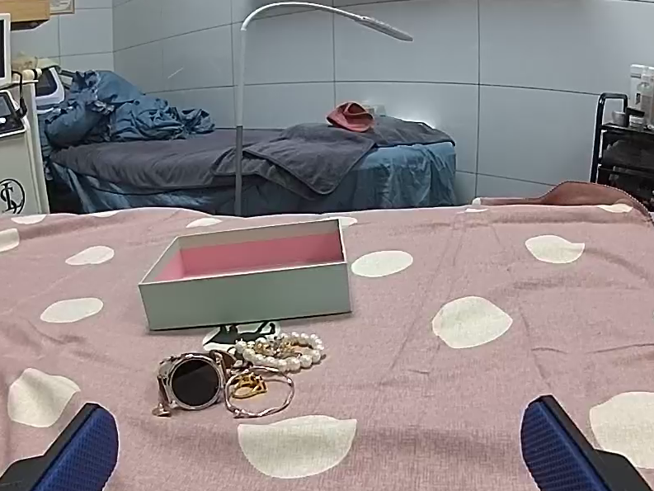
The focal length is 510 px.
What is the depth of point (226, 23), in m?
2.15
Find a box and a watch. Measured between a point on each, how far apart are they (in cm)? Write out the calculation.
Box: pixel (252, 276), depth: about 45.1 cm
Watch: pixel (190, 380), depth: about 33.7 cm
Gap across the image: about 7.6 cm
Depth gap = 45.1 - 33.7 = 11.4 cm
Straight-line distance = sqrt(gap across the image^2 + depth gap^2) = sqrt(7.6^2 + 11.4^2) = 13.7 cm
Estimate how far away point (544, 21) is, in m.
1.31
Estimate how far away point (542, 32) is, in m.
1.33
